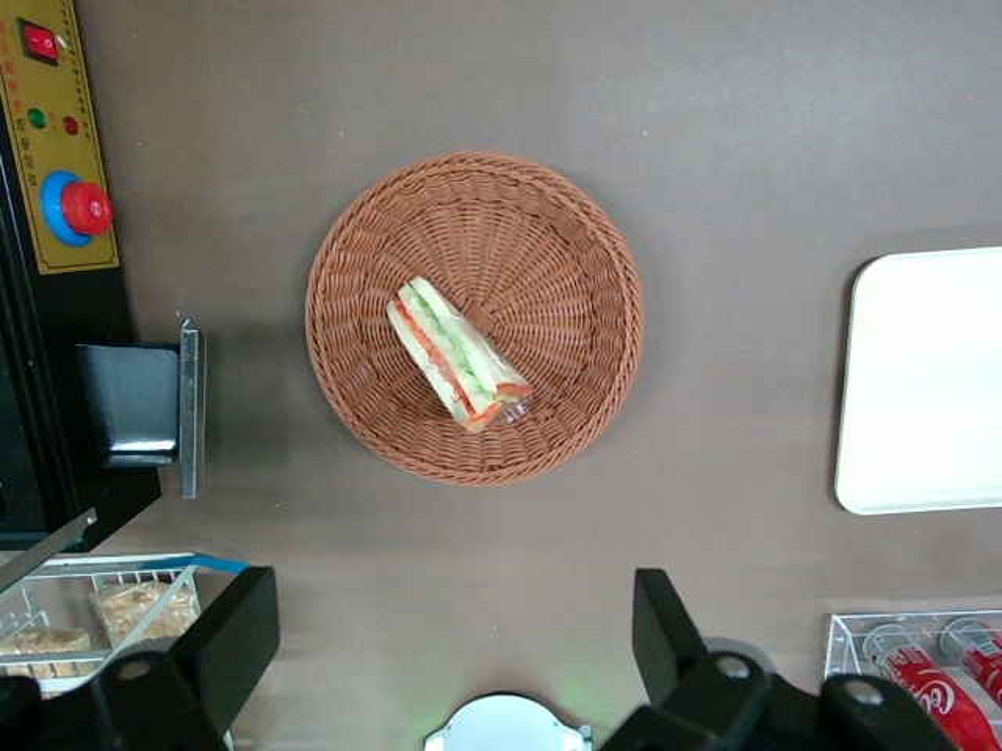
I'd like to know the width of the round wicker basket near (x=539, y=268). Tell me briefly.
The round wicker basket near (x=539, y=268) measures 29.3 cm across.
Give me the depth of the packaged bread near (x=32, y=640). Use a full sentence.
The distance from the camera to the packaged bread near (x=32, y=640) is 62.6 cm.
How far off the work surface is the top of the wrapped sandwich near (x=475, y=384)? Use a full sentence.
Measured up from the work surface, the highest point of the wrapped sandwich near (x=475, y=384) is at 11.9 cm.
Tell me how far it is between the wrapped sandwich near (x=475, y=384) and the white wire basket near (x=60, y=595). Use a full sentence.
The distance separating the wrapped sandwich near (x=475, y=384) and the white wire basket near (x=60, y=595) is roughly 56.8 cm.
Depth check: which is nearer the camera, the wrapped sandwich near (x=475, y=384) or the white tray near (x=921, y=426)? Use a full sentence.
Of the wrapped sandwich near (x=475, y=384) and the white tray near (x=921, y=426), the camera is closer to the wrapped sandwich.
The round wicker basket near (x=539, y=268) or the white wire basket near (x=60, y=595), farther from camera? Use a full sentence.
Comparing the white wire basket near (x=60, y=595) and the round wicker basket near (x=539, y=268), the more distant object is the white wire basket.
